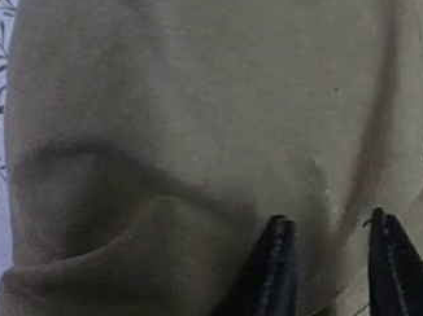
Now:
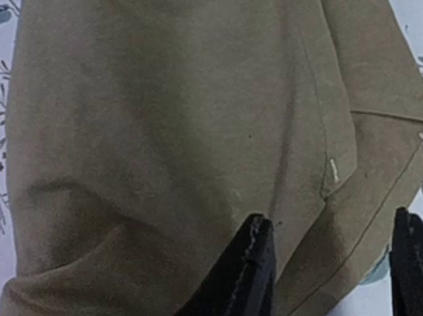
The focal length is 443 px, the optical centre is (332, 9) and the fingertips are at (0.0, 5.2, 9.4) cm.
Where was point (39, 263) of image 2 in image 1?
[48, 250]
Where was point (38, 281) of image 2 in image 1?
[48, 274]
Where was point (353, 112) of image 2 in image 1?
out of view
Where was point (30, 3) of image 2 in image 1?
out of view
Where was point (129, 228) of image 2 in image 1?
[172, 204]
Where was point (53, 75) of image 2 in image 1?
[79, 7]
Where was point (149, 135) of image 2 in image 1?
[209, 85]
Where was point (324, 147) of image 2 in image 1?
out of view
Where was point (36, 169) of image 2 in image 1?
[50, 125]
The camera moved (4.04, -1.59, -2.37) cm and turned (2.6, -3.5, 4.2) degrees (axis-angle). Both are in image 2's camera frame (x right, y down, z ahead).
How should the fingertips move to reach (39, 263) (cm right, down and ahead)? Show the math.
Match in image 1: (48, 250)
Lens distortion: too large to triangulate
Estimated depth ≈ 12.3 cm
Right of the camera ≈ -11.1 cm
Down from the camera ≈ 9.6 cm
Offset = (right, down, depth) - fingertips = (-11.1, 9.6, 12.3) - (0.0, 5.2, 9.4) = (-11.1, 4.4, 2.9) cm
Would closing now pinch that exact spot? no
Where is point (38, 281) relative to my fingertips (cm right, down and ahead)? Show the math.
Match in image 1: (48, 274)
Lens distortion: too large to triangulate
Estimated depth ≈ 11.7 cm
Right of the camera ≈ -10.9 cm
Down from the camera ≈ 10.1 cm
Offset = (right, down, depth) - fingertips = (-10.9, 10.1, 11.7) - (0.0, 5.2, 9.4) = (-10.9, 4.9, 2.3) cm
Would closing now pinch that exact spot? no
